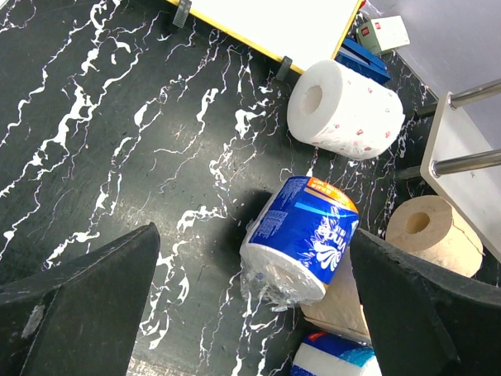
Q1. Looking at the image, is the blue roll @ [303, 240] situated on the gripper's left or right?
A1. right

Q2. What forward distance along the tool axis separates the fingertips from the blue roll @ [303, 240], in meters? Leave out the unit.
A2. 0.092

